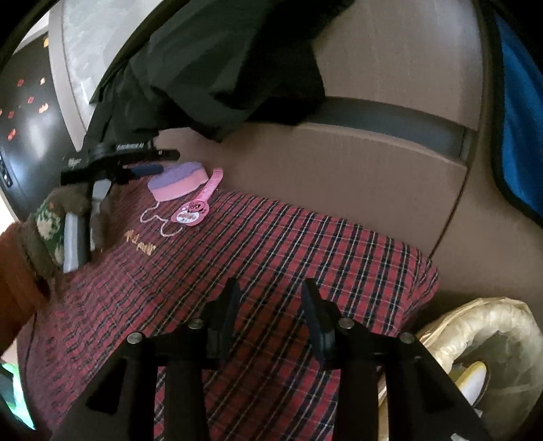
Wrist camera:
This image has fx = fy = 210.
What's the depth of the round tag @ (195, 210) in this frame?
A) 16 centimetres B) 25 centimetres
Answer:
B
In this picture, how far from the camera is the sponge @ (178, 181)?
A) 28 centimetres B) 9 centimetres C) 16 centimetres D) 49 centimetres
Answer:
A
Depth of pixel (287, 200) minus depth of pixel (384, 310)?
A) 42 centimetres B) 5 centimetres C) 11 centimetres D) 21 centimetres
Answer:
C
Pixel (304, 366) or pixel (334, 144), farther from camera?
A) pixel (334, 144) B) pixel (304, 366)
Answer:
A
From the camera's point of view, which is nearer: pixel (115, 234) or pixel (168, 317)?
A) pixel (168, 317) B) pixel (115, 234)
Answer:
A
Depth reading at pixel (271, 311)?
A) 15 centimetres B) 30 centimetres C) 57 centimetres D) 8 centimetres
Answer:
A
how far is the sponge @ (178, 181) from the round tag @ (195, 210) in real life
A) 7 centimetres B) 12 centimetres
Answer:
A
